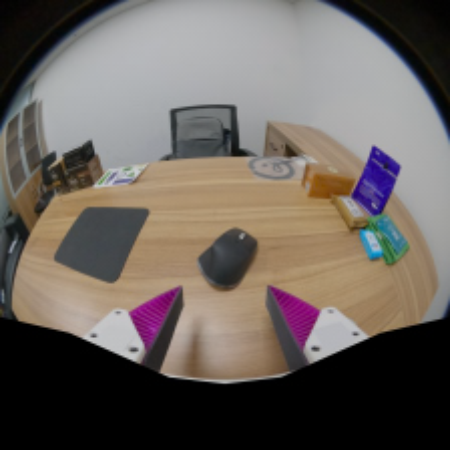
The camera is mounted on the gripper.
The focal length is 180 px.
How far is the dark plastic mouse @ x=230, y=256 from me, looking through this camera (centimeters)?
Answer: 26.3 centimeters.
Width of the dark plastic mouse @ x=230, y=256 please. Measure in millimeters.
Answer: 70 millimeters.
